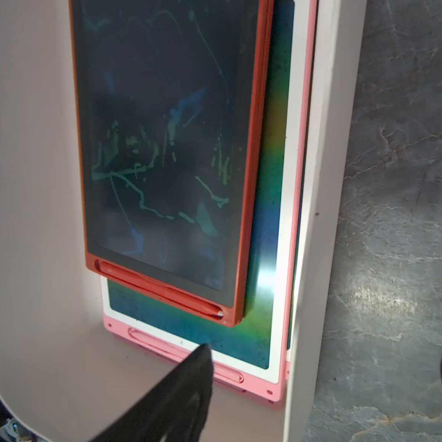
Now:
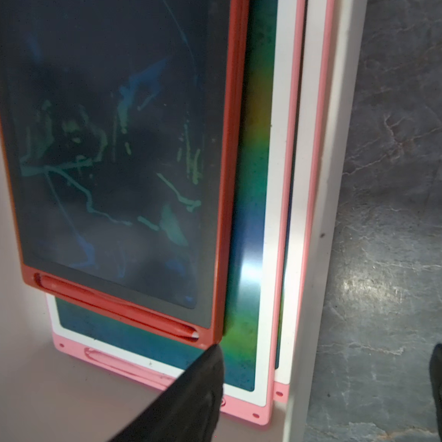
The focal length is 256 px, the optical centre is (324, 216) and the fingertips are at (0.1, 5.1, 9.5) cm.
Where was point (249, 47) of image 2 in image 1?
[269, 76]
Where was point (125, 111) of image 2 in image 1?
[173, 128]
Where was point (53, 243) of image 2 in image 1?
[111, 234]
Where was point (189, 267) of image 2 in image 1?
[217, 253]
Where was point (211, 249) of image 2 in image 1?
[235, 238]
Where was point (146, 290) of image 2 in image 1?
[182, 274]
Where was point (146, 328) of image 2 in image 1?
[181, 307]
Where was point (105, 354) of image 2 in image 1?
[145, 333]
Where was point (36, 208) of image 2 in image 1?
[101, 205]
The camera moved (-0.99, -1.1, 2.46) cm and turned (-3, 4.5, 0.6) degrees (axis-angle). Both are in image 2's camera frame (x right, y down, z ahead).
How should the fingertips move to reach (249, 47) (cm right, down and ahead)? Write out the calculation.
Match in image 1: (269, 76)
Lens distortion: small
With the camera's turn undone = (269, 76) rotated by (3, -4.5, -0.6) degrees = (244, 56)
Shift in y = 56 - 47 = 9 px, too small to triangulate
Depth ≈ 11.6 cm
Right of the camera ≈ -3.5 cm
Down from the camera ≈ -7.1 cm
From the fingertips = (right, down, depth) - fingertips = (-3.5, -7.1, 11.6) - (0.1, 5.1, 9.5) = (-3.6, -12.2, 2.1) cm
Between the fingers? no
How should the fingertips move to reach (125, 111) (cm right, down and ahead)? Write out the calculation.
Match in image 1: (173, 128)
Lens distortion: small
With the camera's turn undone = (173, 128) rotated by (3, -4.5, -0.6) degrees = (140, 109)
Shift in x = 140 - 125 = 15 px
Pixels from centre = 140 - 324 = -184 px
Depth = (focal length × move right - pixels from centre × move ahead) / shift = (256 × (-0.99) - (-184) × 2.46) / 15 = (-253.44 - (-452.64)) / 15 = 199.2 / 15 = 13.3 cm
Right of the camera ≈ -10.4 cm
Down from the camera ≈ -5.1 cm
From the fingertips = (right, down, depth) - fingertips = (-10.4, -5.1, 13.3) - (0.1, 5.1, 9.5) = (-10.5, -10.2, 3.8) cm
Between the fingers? no
